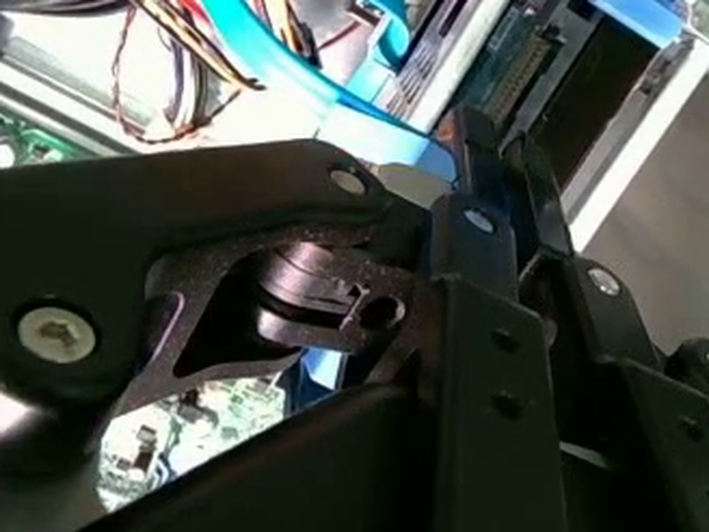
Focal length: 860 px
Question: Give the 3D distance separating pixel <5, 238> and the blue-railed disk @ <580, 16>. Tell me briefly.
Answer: It comes to 11.3cm.

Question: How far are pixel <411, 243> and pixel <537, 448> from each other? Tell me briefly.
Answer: Roughly 4.6cm.

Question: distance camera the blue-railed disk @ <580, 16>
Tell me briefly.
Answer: Looks like 15.3cm.

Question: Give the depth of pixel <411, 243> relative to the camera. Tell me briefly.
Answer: Roughly 12.0cm.

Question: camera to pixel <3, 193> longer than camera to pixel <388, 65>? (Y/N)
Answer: N

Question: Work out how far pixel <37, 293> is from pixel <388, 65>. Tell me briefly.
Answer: About 15.9cm apart.

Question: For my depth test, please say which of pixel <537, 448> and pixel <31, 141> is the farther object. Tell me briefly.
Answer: Looks like pixel <31, 141>.

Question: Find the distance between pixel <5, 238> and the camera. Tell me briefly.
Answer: Its depth is about 7.9cm.

